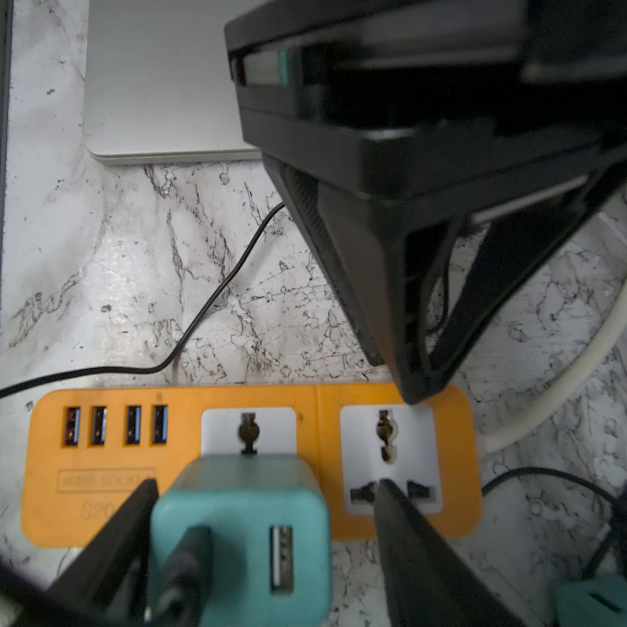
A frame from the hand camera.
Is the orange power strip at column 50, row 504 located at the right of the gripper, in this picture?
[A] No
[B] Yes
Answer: [A]
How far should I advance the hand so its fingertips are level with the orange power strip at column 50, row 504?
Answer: 0.014 meters
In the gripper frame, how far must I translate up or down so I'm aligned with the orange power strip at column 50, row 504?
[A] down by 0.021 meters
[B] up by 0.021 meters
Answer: [A]
